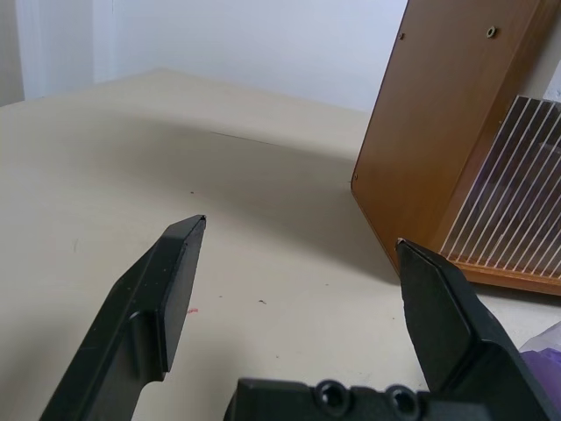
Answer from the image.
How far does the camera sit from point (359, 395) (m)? 0.062 m
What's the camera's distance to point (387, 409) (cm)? 6.1 cm
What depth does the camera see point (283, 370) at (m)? 0.143 m
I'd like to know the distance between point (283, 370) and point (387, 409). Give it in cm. 8.9 cm
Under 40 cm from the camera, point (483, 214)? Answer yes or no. yes
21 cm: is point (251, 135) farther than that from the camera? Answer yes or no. yes
